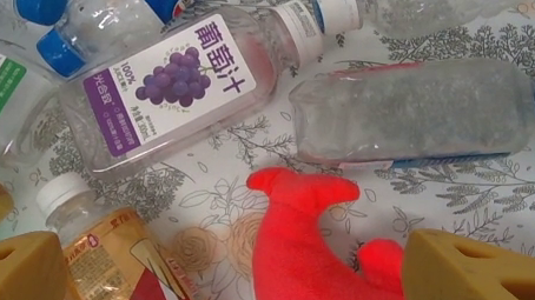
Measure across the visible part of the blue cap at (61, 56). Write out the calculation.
Actual size: about 2.9 cm
Edges: (42, 37), (76, 71)
Size in pixels = sqrt((76 - 42)^2 + (71 - 37)^2) = 48 px
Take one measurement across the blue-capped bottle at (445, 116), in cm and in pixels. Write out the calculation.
Actual size: about 5.5 cm
Edges: (441, 62), (450, 162)
Size in pixels = sqrt((450 - 441)^2 + (162 - 62)^2) = 100 px
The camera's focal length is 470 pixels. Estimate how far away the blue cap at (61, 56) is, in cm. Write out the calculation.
Depth = focal length * actual size / size in pixels = 470 * 2.9 / 48 = 28.4 cm
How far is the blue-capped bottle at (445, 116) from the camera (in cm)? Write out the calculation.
Depth = focal length * actual size / size in pixels = 470 * 5.5 / 100 = 25.9 cm
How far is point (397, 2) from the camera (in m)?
0.263
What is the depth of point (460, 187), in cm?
28.1
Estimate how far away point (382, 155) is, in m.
0.244
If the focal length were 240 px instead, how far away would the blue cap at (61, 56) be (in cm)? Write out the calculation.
Depth = focal length * actual size / size in pixels = 240 * 2.9 / 48 = 14.5 cm
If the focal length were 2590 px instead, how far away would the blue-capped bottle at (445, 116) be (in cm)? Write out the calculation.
Depth = focal length * actual size / size in pixels = 2590 * 5.5 / 100 = 142.4 cm
